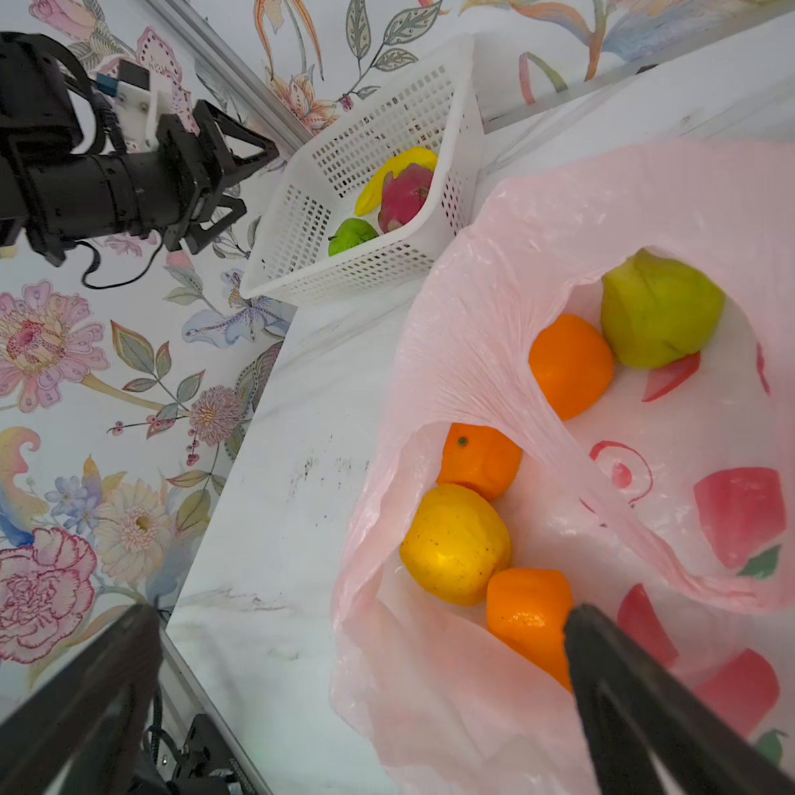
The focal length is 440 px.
| the green fruit seen at x=662, y=302 left/right of gripper | Right |
| the green fruit seen at x=662, y=302 vertical misalignment, end effector frame | Up by 3 millimetres |
| the yellow fruit seen at x=454, y=550 side relative to gripper (left/right) | Right |
| forward gap from the jaw tips along the gripper's axis to the green fruit seen at x=662, y=302 | 215 millimetres |
| the yellow fruit seen at x=454, y=550 along-axis offset from the fingertips | 161 millimetres |
